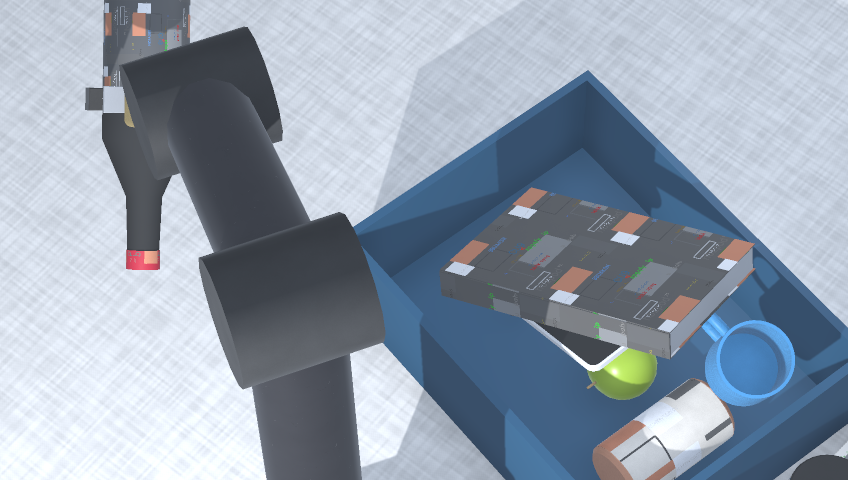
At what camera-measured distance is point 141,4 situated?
2.33 m

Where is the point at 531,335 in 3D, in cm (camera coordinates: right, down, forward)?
(10.3, 9.1, 256.4)

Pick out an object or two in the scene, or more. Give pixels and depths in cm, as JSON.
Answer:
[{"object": "can", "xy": [667, 436], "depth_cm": 243.3}, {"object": "book", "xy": [599, 272], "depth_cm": 240.8}]

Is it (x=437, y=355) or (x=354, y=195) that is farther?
(x=354, y=195)

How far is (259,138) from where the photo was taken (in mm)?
1979

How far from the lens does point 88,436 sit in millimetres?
2516

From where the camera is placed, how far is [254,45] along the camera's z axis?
6.781ft

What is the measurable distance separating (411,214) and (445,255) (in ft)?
0.31

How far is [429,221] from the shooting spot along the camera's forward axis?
2568 mm

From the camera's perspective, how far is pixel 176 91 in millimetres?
2047

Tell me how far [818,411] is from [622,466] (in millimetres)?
185

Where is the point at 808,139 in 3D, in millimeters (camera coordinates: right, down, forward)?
(384, -100, 2681)

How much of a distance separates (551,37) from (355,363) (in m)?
0.43

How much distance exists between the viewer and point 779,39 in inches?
108.09

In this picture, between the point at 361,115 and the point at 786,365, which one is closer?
the point at 786,365

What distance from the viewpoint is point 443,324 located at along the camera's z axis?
2572mm

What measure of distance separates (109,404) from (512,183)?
448mm
